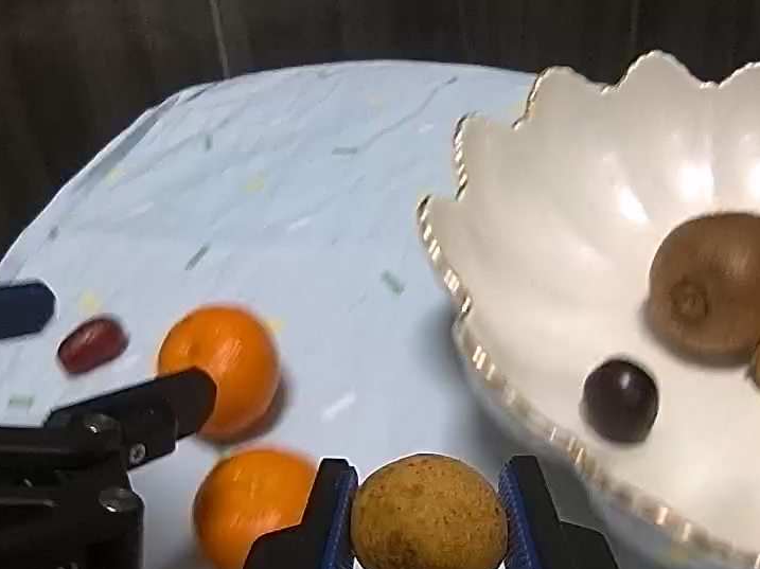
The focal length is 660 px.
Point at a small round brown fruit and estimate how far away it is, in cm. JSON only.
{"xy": [430, 521], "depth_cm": 9.9}
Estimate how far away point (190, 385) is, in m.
0.159
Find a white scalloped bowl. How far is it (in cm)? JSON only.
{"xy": [736, 170], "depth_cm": 31.0}
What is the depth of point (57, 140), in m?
0.507
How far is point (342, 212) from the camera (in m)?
0.334
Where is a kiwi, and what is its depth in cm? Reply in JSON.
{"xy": [725, 281], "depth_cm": 21.4}
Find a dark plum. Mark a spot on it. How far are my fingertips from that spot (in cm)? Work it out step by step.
Where the fingertips would meet: at (431, 485), depth ~ 12.9 cm
Dark plum: at (621, 399), depth ~ 20.4 cm
Ahead = object depth - fingertip depth = 20.4 - 12.9 = 7.5 cm
Right of the fingertips ~ 6.2 cm
Down from the fingertips ~ -0.6 cm
Total distance = sqrt(ahead**2 + right**2 + down**2) = sqrt(7.5**2 + 6.2**2 + (-0.6)**2) = 9.7 cm
